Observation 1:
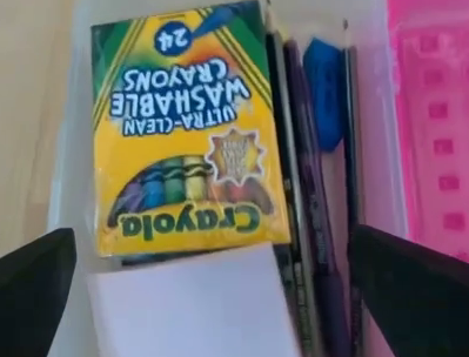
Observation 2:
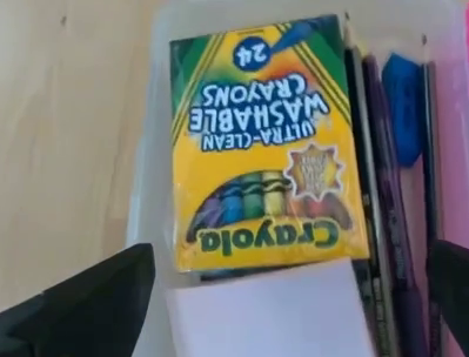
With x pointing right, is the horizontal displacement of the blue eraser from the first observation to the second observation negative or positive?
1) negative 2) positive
2
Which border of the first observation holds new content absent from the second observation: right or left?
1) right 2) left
1
